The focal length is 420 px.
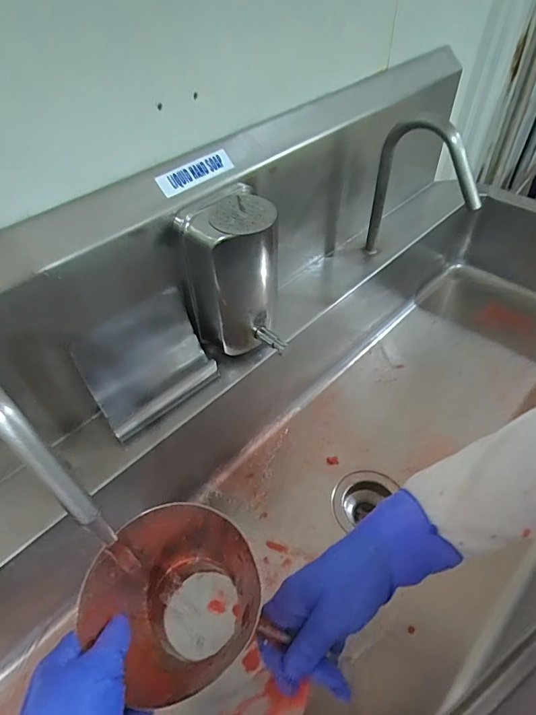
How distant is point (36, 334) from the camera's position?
0.426 meters

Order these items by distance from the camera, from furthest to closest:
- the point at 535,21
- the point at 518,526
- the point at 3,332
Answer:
the point at 535,21
the point at 3,332
the point at 518,526

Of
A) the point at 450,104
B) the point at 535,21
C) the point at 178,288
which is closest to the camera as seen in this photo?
the point at 178,288

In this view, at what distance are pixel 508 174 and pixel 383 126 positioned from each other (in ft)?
3.639

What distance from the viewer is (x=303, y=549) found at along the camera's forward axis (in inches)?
24.03

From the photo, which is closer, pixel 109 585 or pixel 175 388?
pixel 109 585

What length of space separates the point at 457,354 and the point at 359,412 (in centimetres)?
25.6

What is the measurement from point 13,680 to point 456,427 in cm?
72.9

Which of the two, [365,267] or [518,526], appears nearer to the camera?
[518,526]

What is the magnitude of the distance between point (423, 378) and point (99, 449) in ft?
1.930

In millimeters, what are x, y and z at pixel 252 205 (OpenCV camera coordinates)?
(-18, -175, 485)

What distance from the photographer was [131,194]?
0.450m

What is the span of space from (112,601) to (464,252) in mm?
994

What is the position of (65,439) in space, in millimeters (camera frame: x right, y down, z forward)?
(-250, 102, 524)

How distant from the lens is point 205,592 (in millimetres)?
565

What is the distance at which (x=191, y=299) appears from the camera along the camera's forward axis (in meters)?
0.550

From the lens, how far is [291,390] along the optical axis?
0.784 meters

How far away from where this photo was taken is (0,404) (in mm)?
281

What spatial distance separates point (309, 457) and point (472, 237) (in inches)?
25.72

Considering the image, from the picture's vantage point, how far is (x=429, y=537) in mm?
321

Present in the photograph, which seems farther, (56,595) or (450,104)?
(450,104)

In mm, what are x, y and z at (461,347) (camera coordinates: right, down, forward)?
(397, -21, 868)

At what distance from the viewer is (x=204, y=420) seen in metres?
0.711
